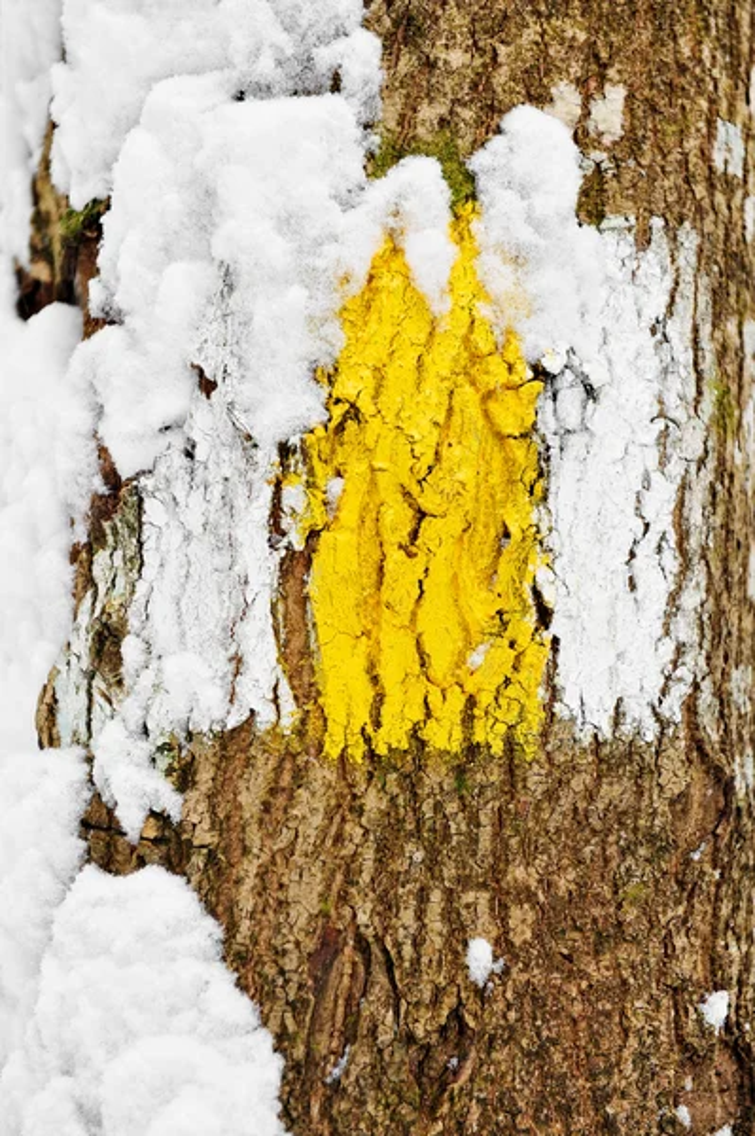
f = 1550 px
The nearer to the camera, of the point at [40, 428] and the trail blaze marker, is the trail blaze marker.
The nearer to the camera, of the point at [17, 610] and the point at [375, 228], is the point at [375, 228].
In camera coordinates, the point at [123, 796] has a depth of 0.433m.
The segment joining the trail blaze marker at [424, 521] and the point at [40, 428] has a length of 0.138m.
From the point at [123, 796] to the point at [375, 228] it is 0.171m.
